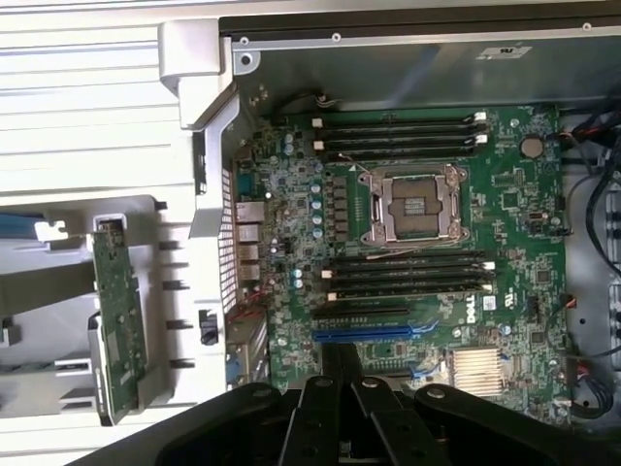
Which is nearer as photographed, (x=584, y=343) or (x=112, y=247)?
(x=112, y=247)

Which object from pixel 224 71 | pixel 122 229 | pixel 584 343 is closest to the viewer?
pixel 224 71

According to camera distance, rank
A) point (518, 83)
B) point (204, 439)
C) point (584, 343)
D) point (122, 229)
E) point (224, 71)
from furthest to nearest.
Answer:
point (584, 343)
point (122, 229)
point (518, 83)
point (224, 71)
point (204, 439)

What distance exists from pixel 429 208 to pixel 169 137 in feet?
0.852

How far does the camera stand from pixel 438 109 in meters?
0.354

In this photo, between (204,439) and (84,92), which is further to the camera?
(84,92)

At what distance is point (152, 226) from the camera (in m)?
0.375

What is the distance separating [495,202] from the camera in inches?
14.10

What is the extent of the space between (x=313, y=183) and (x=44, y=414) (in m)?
0.348

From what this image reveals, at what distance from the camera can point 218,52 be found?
20.5 cm

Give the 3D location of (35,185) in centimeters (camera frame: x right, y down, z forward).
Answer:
(-27.3, -5.1, 37.6)

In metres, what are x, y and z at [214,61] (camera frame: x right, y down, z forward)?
(-0.052, -0.094, 0.205)

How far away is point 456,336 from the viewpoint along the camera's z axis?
0.360m

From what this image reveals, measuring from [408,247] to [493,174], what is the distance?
0.106m

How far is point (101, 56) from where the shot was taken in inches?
14.72

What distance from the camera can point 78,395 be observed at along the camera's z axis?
35.8 centimetres

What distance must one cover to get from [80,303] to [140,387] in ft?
0.347

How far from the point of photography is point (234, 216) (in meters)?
0.323

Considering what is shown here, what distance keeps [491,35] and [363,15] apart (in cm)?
7.3

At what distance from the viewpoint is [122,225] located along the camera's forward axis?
336 millimetres

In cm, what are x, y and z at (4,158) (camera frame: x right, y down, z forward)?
(-30.4, -7.8, 37.5)

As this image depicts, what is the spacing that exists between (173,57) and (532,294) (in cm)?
35.8

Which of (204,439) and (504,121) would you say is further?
(504,121)
